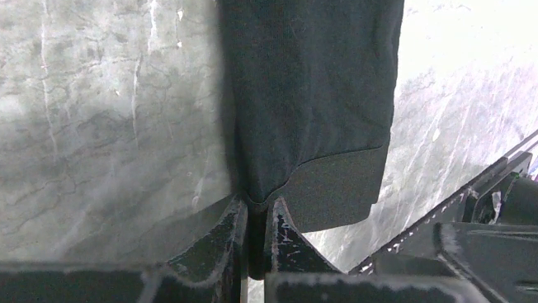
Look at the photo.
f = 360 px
What lateral offset do the fingertips have to make up to be aligned with the black cloth at (311, 11)? (Unit: mm) Answer in JSON. Use signs: + is right. Answer: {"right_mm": 20}
Distance the end effector must still advance to draw even with the black cloth at (311, 11)? (Unit: mm) Answer in JSON. Answer: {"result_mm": 59}
